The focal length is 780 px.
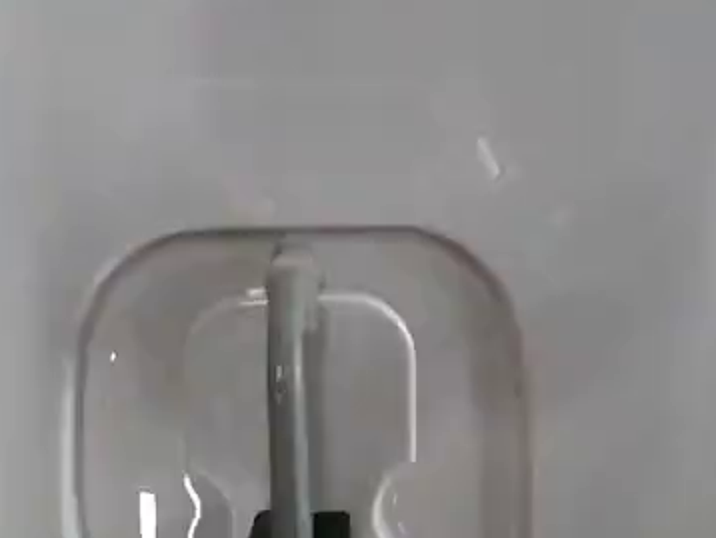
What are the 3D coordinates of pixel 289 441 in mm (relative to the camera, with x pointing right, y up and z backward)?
(-13, -33, -146)

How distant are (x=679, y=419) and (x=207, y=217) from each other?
0.11 metres

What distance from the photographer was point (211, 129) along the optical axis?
0.475 feet

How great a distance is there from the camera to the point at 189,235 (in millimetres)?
149

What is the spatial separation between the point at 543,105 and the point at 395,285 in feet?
0.15

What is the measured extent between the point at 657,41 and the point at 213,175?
8.9cm

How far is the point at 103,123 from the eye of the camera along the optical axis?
0.471 feet

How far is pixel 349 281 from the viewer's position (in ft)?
0.51

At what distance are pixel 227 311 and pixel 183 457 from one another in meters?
0.03

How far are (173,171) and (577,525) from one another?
0.11m

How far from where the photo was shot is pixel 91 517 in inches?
6.17

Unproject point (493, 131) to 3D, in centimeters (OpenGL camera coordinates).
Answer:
(2.6, 2.6, -14.8)

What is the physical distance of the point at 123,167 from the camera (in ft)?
0.48

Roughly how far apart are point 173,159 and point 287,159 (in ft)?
0.07

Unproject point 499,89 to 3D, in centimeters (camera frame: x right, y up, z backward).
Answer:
(2.7, 3.4, -14.7)

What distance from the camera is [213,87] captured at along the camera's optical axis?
144mm

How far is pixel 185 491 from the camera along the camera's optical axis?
15.8 centimetres

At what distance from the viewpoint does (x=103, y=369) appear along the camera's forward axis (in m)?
0.15
